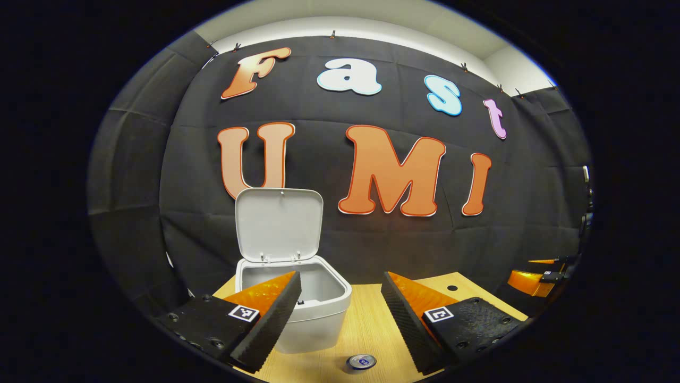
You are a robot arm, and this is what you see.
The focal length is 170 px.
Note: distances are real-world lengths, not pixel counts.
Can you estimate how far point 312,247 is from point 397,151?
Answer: 418 mm
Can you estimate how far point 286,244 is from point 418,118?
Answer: 620 mm
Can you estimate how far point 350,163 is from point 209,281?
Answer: 915 mm
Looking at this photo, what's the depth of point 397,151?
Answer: 512 mm
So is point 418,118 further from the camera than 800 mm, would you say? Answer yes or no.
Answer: no
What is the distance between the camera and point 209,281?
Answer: 566 mm
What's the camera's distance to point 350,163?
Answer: 513 mm
